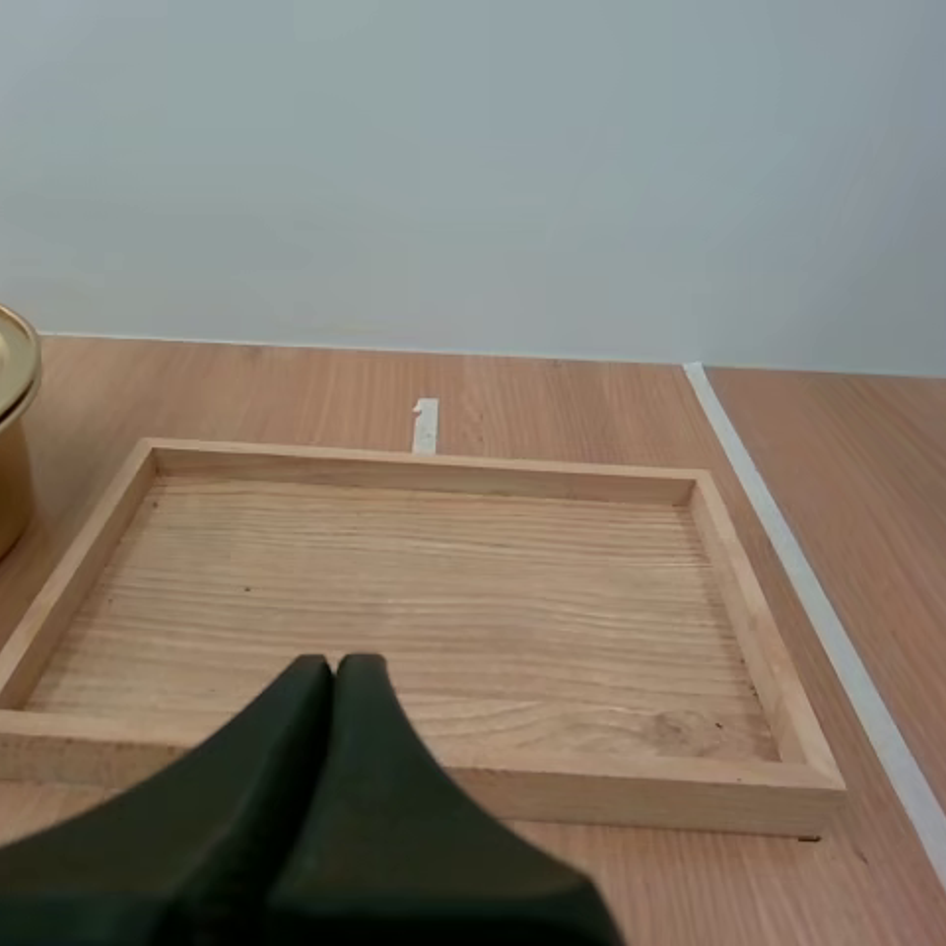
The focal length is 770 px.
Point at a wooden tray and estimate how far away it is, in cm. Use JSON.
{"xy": [570, 621], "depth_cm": 28.6}
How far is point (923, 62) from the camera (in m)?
0.375
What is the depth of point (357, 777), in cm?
7.6
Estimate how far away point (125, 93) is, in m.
0.400
